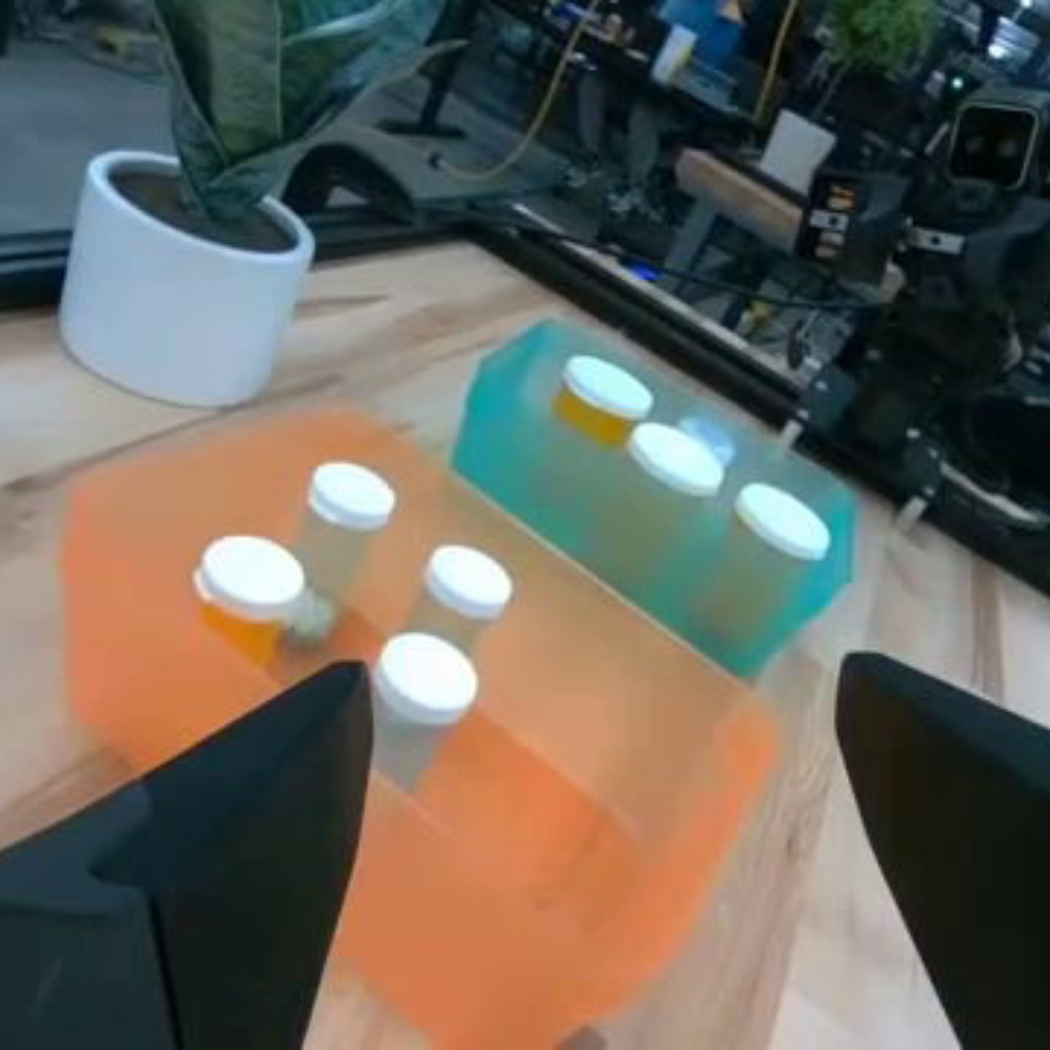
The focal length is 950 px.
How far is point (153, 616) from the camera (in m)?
0.234
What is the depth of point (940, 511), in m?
0.717
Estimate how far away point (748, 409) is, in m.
0.747
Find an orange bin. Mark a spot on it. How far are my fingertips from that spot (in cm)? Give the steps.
Where the fingertips would meet: pixel (600, 700), depth ≈ 11.0 cm
Orange bin: pixel (541, 861), depth ≈ 29.6 cm
Ahead = object depth - fingertip depth = 29.6 - 11.0 = 18.6 cm
Right of the fingertips ≈ -0.1 cm
Down from the fingertips ≈ 8.4 cm
Total distance = sqrt(ahead^2 + right^2 + down^2) = sqrt(18.6^2 + (-0.1)^2 + 8.4^2) = 20.4 cm
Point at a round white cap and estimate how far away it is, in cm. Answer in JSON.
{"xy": [424, 669], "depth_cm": 24.3}
